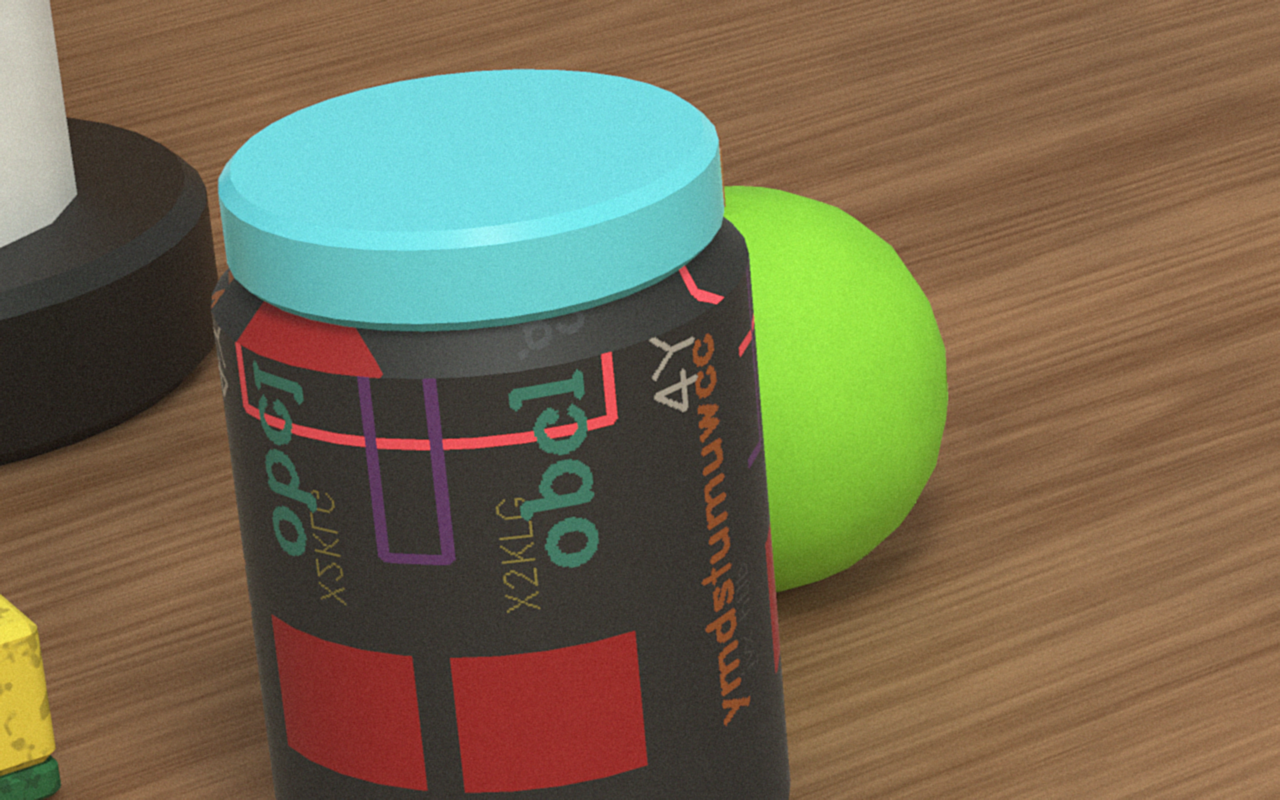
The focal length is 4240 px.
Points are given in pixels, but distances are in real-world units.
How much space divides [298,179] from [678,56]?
1.356 feet

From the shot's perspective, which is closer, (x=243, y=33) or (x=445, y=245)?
(x=445, y=245)

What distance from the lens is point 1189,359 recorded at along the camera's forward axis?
0.820m

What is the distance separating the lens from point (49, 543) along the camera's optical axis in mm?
784

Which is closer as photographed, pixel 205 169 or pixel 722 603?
pixel 722 603

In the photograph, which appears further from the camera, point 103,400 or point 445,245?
point 103,400

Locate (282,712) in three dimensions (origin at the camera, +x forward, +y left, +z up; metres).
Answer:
(0.634, 0.054, -0.047)

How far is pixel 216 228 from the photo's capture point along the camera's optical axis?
36.78 inches

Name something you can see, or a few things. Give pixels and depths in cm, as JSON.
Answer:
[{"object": "jar", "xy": [500, 447], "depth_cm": 59.5}]

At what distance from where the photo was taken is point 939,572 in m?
0.741

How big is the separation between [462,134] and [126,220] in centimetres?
22.6

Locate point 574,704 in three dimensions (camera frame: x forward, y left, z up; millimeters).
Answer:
(612, 9, -44)

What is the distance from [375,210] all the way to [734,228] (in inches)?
2.47

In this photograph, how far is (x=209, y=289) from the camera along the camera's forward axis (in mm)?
855

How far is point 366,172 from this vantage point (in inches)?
24.15

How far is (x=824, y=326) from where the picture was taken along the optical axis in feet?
2.306

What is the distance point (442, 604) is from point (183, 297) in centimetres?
24.8

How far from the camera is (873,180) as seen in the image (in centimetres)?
92.8
